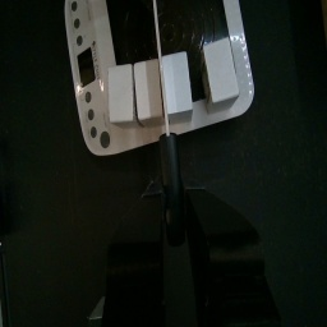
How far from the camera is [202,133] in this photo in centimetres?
22.0

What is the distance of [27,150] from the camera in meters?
0.251

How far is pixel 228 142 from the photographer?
218mm

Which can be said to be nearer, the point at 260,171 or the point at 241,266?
the point at 241,266

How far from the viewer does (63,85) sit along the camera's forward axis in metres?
0.248

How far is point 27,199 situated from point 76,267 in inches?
3.51

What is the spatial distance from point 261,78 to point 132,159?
0.517ft

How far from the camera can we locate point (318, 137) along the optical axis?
20.8 centimetres

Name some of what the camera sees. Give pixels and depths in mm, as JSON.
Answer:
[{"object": "black-handled knife", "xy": [172, 179], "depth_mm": 117}]

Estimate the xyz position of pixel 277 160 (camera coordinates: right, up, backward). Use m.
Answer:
(0.122, 0.003, -0.212)

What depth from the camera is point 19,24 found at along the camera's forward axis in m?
0.260

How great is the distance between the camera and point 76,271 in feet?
0.777

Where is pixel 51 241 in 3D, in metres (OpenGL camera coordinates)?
(-0.136, -0.071, -0.242)

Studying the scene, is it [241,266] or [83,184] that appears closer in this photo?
[241,266]

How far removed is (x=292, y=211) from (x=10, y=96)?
353 mm

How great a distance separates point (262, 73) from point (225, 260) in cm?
19.6

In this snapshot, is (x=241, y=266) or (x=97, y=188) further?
(x=97, y=188)

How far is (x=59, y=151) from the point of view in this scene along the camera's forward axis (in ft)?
0.805
